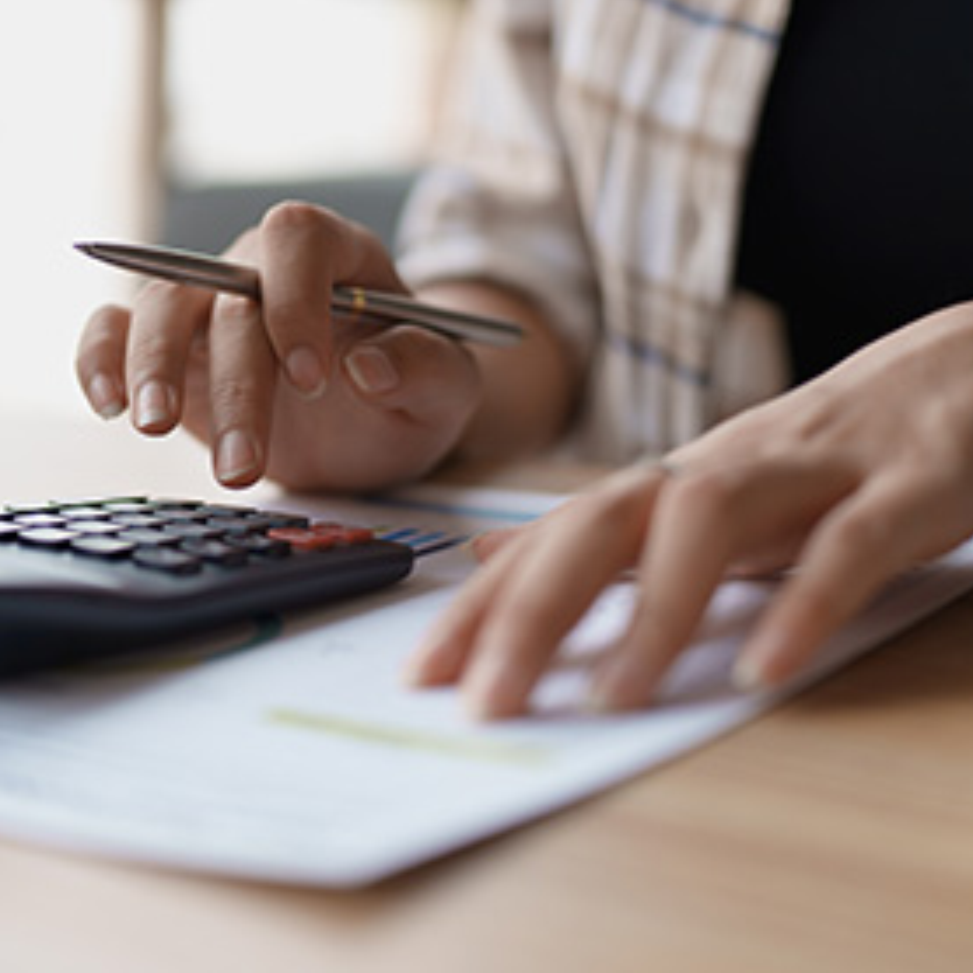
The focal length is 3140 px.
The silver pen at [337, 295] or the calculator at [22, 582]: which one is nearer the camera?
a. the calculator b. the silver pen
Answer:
a. the calculator
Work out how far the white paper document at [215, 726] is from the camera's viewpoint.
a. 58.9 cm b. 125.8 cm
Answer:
a. 58.9 cm
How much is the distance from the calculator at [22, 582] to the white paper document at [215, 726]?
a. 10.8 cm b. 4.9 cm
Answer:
b. 4.9 cm
